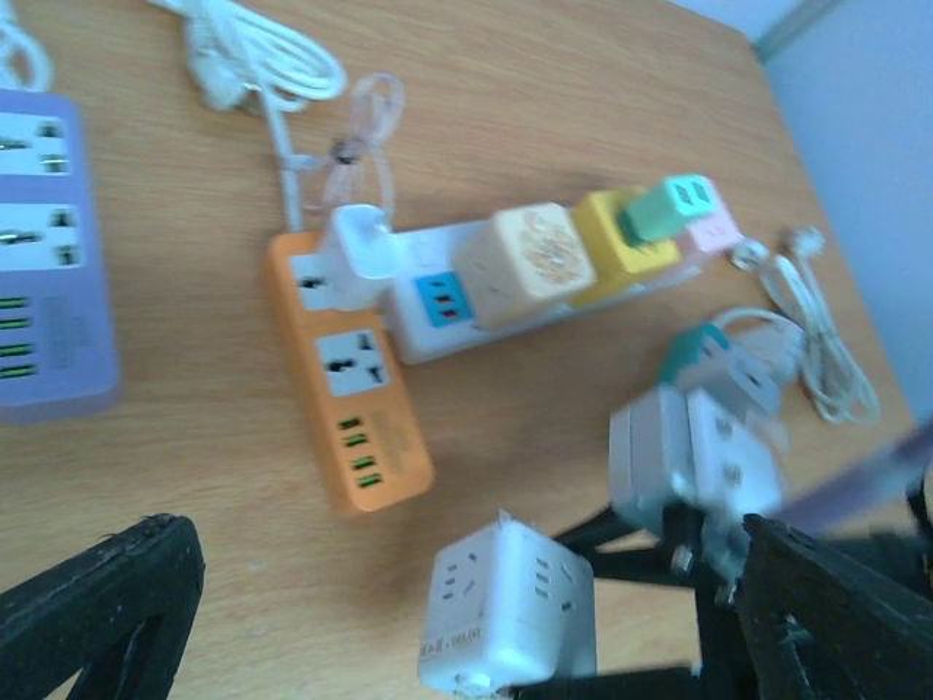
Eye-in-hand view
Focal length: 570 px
1. From the camera's view, the space between the orange power strip and the cream cube at (x=526, y=263) lies on which side of the orange power strip, right or left?
[A] right [B] left
A
2. Suppose the picture is reflected across a vertical line. Would the orange power strip then sit to the right or left of the cream cube at (x=526, y=263)?
[A] left [B] right
B
3. In a depth map where nearer surfaces are rendered brighter, which of the white plug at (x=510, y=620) or the cream cube at (x=526, y=263) would appear darker?
[A] the cream cube [B] the white plug
A
4. If you slide a sheet of paper down over the printed photo from its top edge, which of the orange power strip or the cream cube at (x=526, y=263) gets hidden first?
[A] the orange power strip [B] the cream cube
B
5. A gripper starting at the camera moves straight at a fixed speed. Which of the white plug or the cream cube at (x=526, y=263) takes more time to reach?
[A] the cream cube [B] the white plug
A
